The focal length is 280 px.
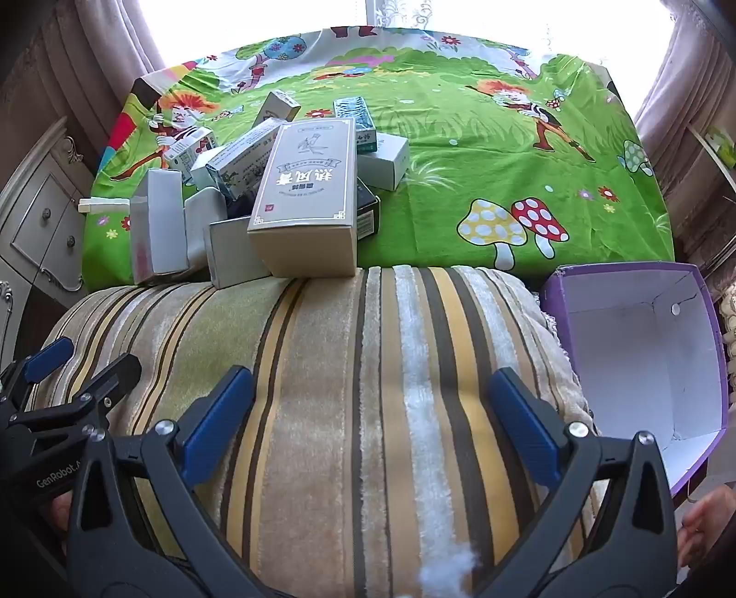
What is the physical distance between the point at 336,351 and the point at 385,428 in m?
0.041

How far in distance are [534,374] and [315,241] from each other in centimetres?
11.9

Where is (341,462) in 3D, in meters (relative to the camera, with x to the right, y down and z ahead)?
(-0.011, 0.061, 0.083)

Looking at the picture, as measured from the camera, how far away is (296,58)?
46.6 cm

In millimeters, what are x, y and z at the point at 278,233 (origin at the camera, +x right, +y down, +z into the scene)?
(-44, -24, 126)

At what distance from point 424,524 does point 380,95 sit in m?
0.465

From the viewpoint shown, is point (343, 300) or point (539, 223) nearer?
point (343, 300)

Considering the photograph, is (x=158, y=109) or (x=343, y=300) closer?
(x=343, y=300)

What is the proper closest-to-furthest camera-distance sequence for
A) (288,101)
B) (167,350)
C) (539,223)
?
(167,350), (288,101), (539,223)

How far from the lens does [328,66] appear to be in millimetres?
457

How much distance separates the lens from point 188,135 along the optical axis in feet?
1.173

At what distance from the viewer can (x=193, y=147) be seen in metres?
0.266

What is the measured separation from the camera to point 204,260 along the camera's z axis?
0.634 ft

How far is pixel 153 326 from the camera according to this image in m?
0.133

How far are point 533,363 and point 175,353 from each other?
0.178 m

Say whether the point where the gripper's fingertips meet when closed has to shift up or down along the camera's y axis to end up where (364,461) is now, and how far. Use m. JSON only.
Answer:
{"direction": "down", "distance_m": 0.024}

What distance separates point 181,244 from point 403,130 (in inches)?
10.53

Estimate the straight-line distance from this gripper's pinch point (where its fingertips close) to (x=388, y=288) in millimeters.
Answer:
42

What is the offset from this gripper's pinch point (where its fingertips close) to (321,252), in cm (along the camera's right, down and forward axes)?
(-2.7, -5.3, 1.1)

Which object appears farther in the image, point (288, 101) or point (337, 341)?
point (288, 101)

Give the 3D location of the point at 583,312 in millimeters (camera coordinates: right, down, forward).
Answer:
(247, 31, 265)

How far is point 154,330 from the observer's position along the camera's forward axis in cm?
13.0

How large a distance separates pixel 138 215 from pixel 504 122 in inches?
17.46

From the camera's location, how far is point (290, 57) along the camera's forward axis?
46.3cm

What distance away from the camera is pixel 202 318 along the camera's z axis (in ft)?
0.446

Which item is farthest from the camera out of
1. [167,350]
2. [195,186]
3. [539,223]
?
[195,186]

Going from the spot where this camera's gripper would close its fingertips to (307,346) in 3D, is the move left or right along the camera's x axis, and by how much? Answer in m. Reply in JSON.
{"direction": "left", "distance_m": 0.031}
